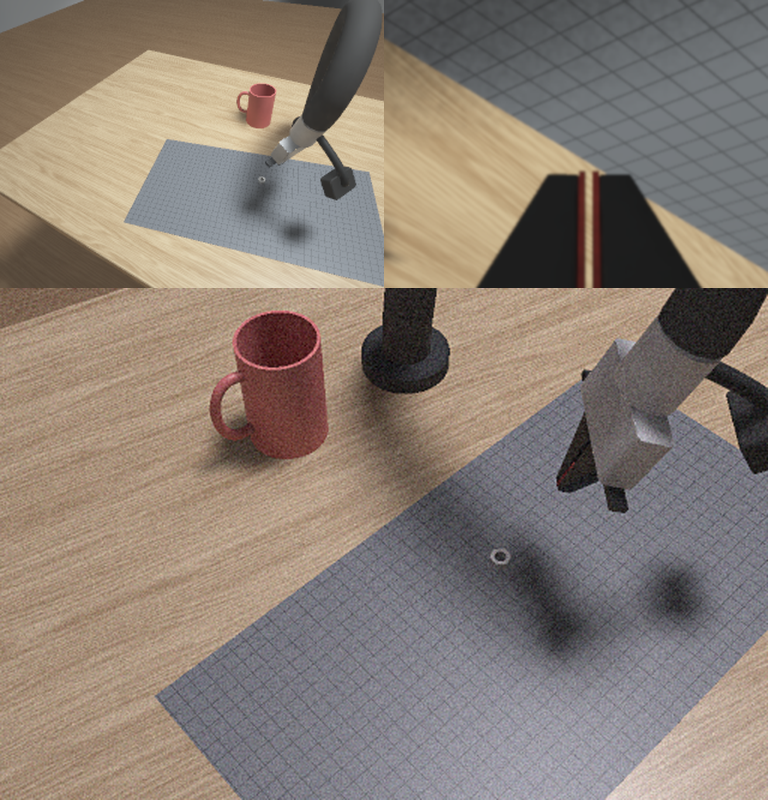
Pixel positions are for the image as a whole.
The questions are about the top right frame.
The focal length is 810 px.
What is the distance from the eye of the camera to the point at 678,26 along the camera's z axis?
0.254m

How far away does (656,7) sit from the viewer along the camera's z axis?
247mm

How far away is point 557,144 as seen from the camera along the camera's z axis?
32.5cm

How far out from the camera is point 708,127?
0.306 meters

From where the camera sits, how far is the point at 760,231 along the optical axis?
383mm

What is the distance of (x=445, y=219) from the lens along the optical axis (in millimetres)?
399

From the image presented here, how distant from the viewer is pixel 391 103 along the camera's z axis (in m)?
0.308

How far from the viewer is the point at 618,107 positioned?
0.977ft

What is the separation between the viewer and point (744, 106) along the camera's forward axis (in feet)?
0.956
